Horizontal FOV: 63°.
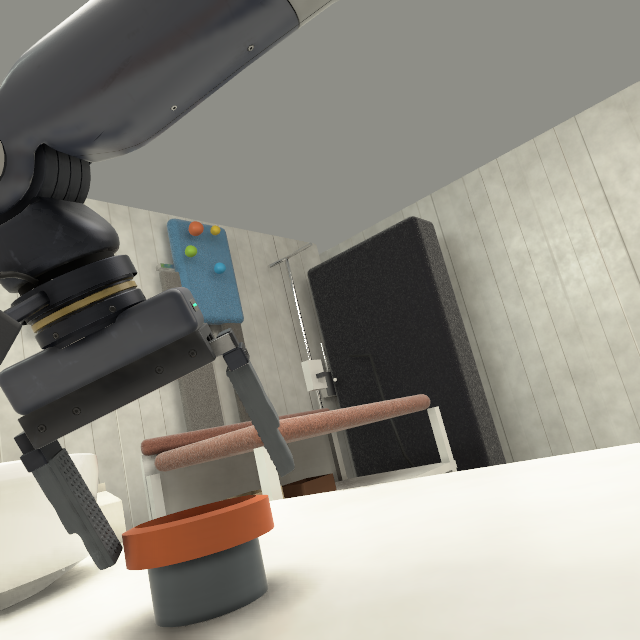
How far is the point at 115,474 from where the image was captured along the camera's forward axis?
284.7cm

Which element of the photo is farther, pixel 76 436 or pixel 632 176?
pixel 632 176

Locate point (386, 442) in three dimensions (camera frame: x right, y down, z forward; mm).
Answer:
(502, 925, 3937)

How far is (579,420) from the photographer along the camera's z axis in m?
3.671

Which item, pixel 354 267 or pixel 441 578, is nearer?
pixel 441 578

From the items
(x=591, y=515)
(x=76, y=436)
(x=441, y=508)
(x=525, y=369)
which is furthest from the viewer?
(x=525, y=369)

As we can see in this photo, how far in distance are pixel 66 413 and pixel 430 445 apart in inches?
142.94

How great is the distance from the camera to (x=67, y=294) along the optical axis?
274 millimetres

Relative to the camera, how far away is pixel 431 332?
3.710 m

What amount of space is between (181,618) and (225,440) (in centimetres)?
185.5

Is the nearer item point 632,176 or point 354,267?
point 632,176

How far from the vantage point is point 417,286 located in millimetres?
3790

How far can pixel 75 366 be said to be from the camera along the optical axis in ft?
0.943

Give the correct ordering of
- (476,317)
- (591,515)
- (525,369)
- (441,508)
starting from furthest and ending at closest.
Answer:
1. (476,317)
2. (525,369)
3. (441,508)
4. (591,515)

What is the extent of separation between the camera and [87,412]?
29.1cm

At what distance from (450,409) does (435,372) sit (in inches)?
10.79

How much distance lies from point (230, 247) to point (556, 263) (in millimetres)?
2443

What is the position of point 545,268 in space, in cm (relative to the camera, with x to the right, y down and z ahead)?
(166.1, -37.9, 383.9)

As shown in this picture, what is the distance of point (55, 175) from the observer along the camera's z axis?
281 mm

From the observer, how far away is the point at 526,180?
3939 millimetres

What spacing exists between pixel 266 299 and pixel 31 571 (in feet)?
12.215

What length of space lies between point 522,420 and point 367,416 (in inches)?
76.56

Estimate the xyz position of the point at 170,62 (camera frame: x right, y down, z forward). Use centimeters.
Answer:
(-7.5, -13.0, 26.3)
